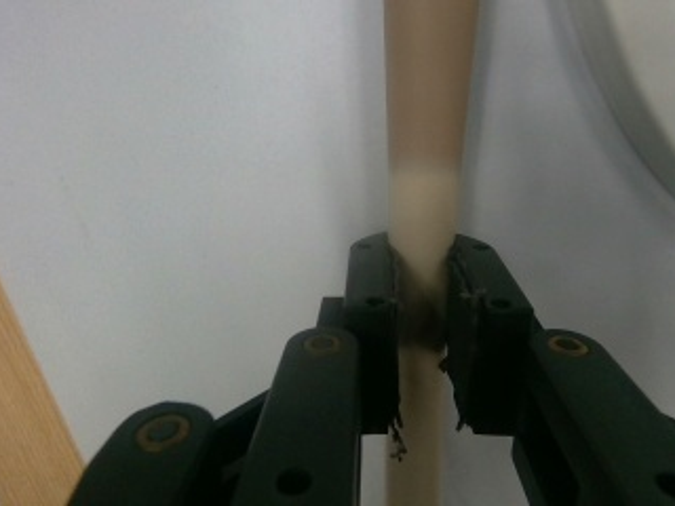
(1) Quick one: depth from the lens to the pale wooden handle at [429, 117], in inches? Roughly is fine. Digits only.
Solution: 3
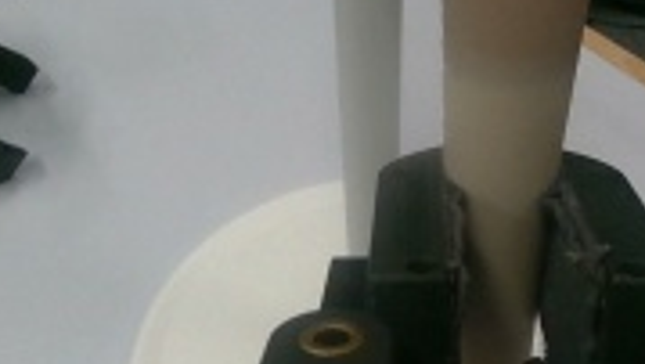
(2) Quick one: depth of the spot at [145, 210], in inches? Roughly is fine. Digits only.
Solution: 17
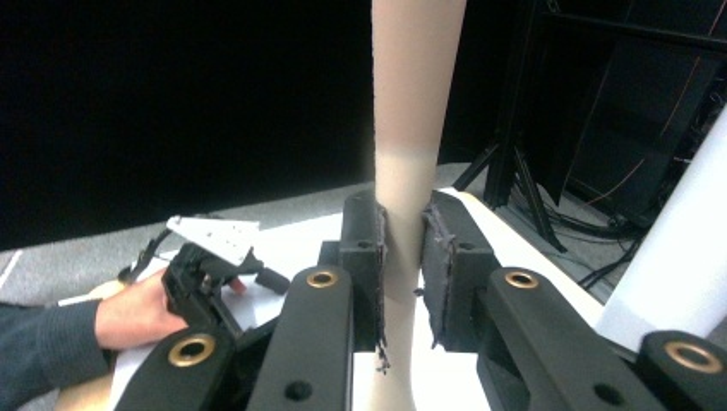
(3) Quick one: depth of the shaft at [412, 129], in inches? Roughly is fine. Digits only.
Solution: 3
